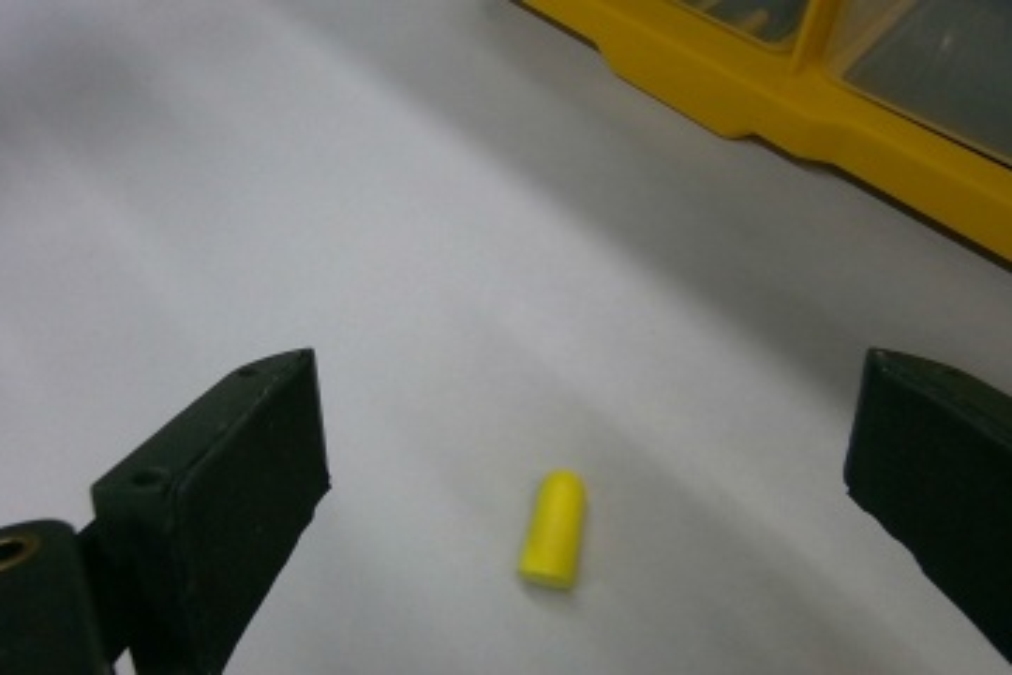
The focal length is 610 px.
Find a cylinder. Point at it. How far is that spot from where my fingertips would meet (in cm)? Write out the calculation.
Where the fingertips would meet: pixel (578, 373), depth ≈ 11.2 cm
Cylinder: pixel (549, 555), depth ≈ 12.6 cm
Ahead = object depth - fingertip depth = 12.6 - 11.2 = 1.4 cm
Right of the fingertips ≈ -0.5 cm
Down from the fingertips ≈ 3.8 cm
Total distance = √(ahead² + right² + down²) = √(1.4² + (-0.5)² + 3.8²) = 4.1 cm
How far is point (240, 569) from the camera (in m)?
0.069
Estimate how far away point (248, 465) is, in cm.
7.1
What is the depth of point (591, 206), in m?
0.184
